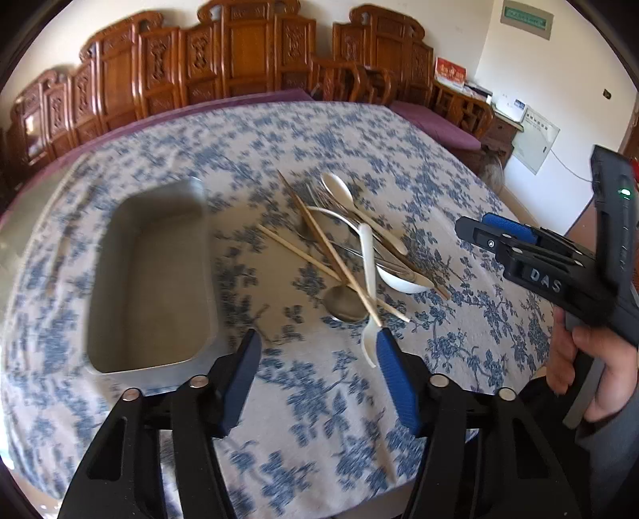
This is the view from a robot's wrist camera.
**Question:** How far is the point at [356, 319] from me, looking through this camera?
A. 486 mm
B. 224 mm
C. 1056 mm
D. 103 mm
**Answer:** B. 224 mm

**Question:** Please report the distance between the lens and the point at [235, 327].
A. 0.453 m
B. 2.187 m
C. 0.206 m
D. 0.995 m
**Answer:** C. 0.206 m

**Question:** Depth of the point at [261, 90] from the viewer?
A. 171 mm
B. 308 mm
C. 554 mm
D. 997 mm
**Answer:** D. 997 mm

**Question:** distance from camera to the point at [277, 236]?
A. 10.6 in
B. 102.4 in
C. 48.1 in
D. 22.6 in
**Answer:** A. 10.6 in

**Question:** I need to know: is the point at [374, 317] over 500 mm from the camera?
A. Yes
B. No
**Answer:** B. No

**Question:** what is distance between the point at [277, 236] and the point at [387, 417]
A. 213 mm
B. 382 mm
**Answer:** A. 213 mm

